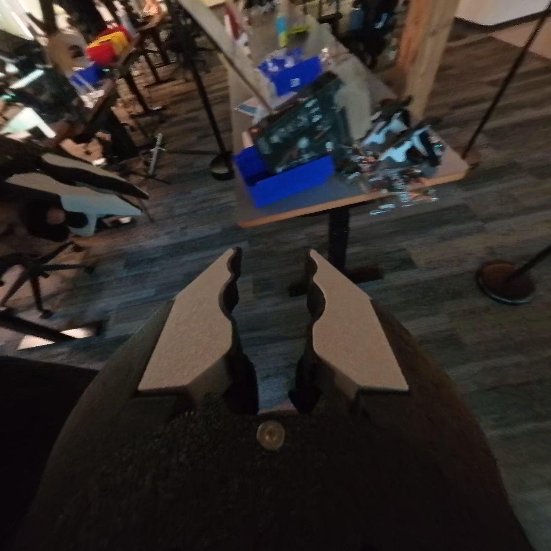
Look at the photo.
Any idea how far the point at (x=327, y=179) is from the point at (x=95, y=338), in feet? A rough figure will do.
Roughly 6ft.

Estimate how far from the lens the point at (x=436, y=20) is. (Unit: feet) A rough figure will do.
Roughly 4ft.

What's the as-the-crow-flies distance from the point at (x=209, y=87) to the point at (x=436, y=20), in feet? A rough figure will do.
Roughly 11ft.

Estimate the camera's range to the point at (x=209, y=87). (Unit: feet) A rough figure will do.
Roughly 12ft.

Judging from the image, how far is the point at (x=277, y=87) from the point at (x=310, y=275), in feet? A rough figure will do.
Roughly 5ft.

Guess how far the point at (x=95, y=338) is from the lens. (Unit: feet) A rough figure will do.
Roughly 5ft.

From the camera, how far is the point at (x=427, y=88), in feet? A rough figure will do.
Roughly 5ft.

